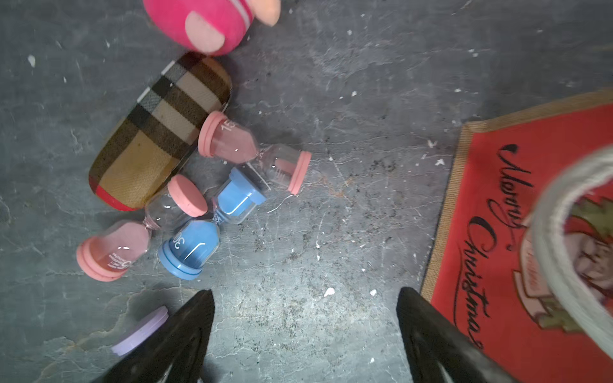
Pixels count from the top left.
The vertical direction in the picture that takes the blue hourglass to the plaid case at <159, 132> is up.
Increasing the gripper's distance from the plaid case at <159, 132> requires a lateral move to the right.
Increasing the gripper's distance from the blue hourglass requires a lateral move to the right.
